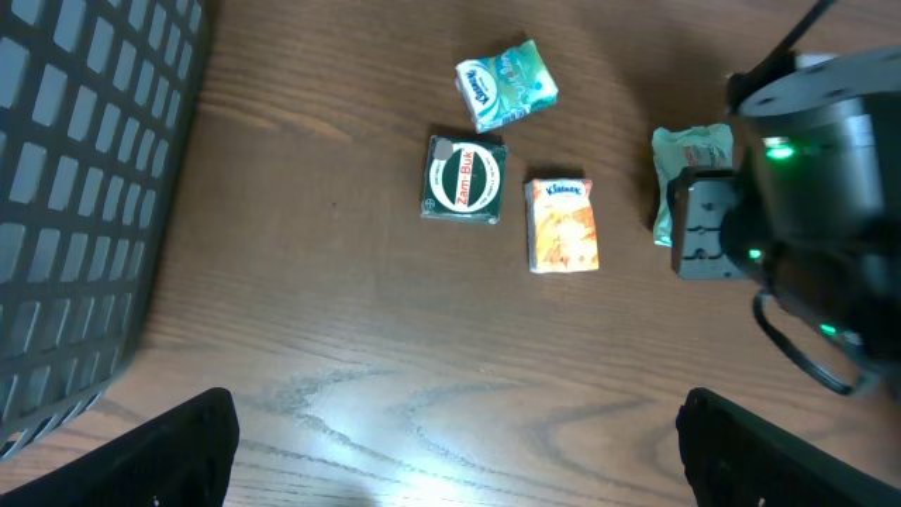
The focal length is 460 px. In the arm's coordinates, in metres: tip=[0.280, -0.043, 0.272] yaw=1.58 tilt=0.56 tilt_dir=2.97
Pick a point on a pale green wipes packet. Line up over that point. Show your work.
Pale green wipes packet: pixel (504, 83)
Going straight down, the gripper lands at: (413, 327)
Gap right in the image ≈ 0.068 m
Gap up in the image ≈ 0.190 m
Image right, in the arm's axes = (cos(yaw), sin(yaw)) = (cos(1.58), sin(1.58)) = (-0.009, 1.000)
Image up, in the arm's axes = (-sin(yaw), cos(yaw)) = (-1.000, -0.009)
Move = gap right × image right + gap up × image up = 0.068 × (-0.009, 1.000) + 0.190 × (-1.000, -0.009) = (-0.191, 0.066) m
New position = tip + move = (0.280, -0.043) + (-0.191, 0.066) = (0.089, 0.023) m
Length of the move = √((-0.191)² + 0.066²) = 0.202 m
Lined up before the move (within 0.02 m)? 0.202 ≥ 0.02, so no
